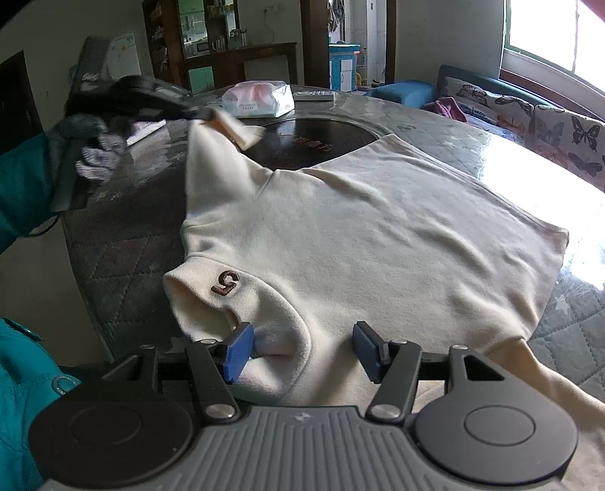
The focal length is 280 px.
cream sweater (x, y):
column 378, row 234
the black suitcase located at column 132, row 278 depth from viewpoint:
can't see any black suitcase
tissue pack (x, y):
column 259, row 98
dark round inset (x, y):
column 313, row 144
